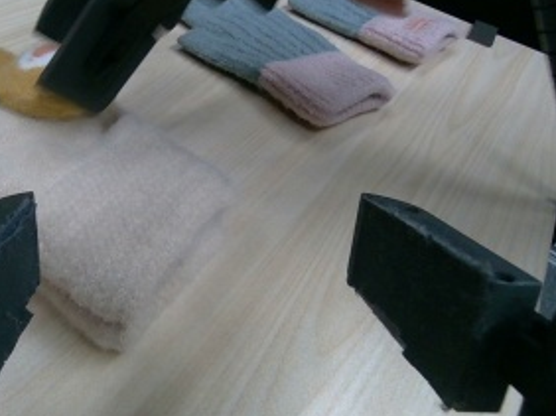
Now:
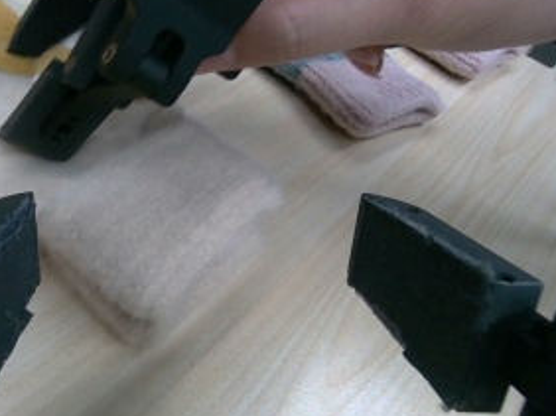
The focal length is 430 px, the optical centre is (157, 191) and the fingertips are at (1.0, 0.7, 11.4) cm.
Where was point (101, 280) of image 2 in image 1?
[71, 288]
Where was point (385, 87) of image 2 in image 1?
[339, 78]
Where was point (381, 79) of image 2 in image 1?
[335, 72]
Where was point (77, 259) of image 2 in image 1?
[46, 268]
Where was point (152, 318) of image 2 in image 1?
[123, 321]
